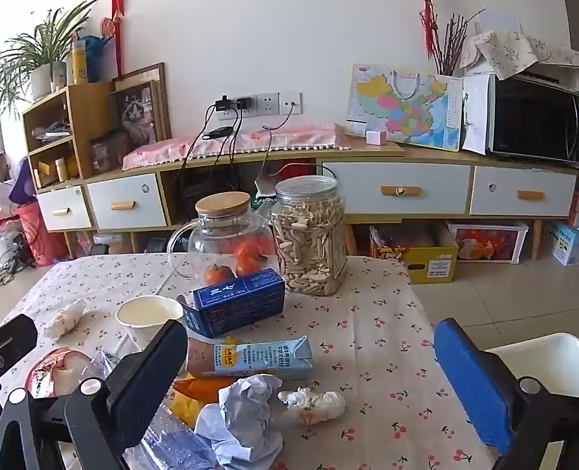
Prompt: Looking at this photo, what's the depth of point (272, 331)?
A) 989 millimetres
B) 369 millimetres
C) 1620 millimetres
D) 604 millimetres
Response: B

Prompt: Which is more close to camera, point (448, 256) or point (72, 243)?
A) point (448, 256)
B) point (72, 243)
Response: A

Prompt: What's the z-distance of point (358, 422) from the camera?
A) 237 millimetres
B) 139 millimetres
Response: A

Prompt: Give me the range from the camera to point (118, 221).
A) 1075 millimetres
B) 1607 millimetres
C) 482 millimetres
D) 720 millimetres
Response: A

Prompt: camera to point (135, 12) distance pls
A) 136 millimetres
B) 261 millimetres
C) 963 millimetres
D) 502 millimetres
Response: C

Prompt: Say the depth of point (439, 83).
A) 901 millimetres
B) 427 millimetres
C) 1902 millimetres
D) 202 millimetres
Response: A

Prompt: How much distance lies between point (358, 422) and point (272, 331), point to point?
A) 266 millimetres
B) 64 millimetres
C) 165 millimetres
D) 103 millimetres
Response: C

